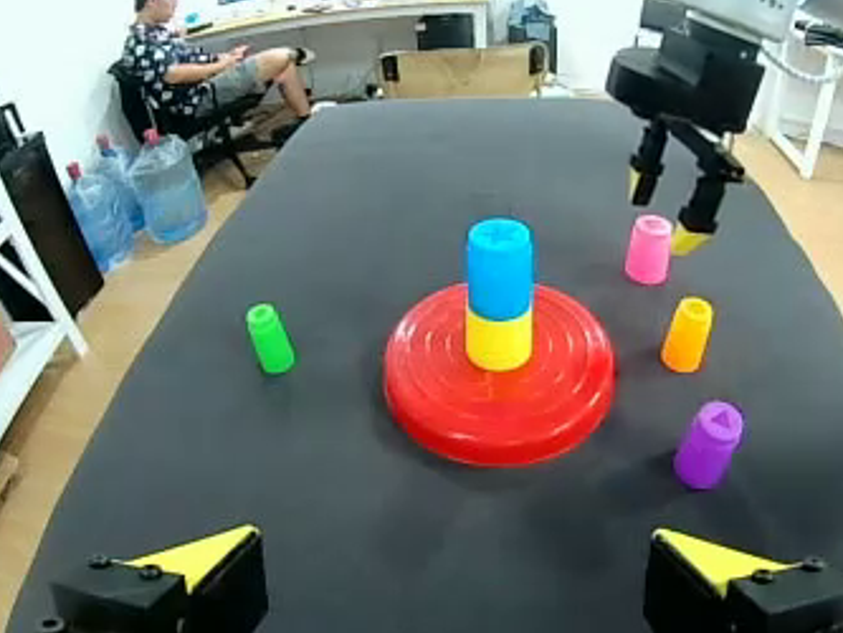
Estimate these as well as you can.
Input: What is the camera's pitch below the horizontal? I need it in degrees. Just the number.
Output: 41
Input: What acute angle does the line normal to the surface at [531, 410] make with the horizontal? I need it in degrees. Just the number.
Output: 86
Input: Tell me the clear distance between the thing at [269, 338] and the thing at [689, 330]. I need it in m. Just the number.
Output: 0.293
